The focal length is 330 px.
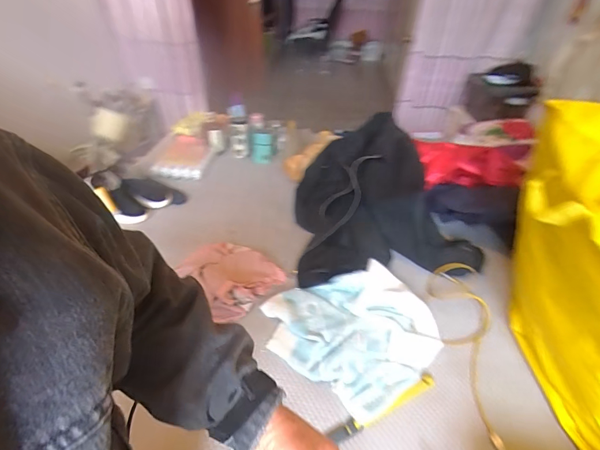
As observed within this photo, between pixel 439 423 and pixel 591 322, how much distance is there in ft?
1.133

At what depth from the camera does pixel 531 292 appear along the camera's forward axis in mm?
777

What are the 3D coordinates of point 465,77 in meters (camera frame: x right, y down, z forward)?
(1.077, -0.960, 2.149)

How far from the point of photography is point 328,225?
44.43 inches

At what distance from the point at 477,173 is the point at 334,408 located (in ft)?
2.907

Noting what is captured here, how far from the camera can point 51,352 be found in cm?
14.4

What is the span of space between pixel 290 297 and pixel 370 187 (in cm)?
49.5

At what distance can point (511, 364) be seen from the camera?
0.792 metres

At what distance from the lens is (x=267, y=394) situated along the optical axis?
13.14 inches

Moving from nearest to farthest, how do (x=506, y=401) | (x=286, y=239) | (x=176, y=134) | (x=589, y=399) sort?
(x=589, y=399)
(x=506, y=401)
(x=286, y=239)
(x=176, y=134)

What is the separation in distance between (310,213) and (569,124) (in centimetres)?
78.8

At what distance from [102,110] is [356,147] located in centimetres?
176.6

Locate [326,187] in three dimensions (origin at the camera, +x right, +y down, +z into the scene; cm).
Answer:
(10.6, -14.7, 131.0)

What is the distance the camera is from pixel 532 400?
731 mm

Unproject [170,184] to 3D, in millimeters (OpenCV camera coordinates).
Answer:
(-579, -182, 1479)

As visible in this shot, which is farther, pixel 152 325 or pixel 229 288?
pixel 229 288

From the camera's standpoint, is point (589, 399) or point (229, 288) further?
point (229, 288)

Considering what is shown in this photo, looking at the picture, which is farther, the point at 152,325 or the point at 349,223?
the point at 349,223

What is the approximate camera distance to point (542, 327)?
2.454 feet

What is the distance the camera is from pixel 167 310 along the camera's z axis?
0.994ft

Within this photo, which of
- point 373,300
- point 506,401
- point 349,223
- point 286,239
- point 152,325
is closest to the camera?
point 152,325

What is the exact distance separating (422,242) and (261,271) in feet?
1.690

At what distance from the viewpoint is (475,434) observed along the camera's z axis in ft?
2.207
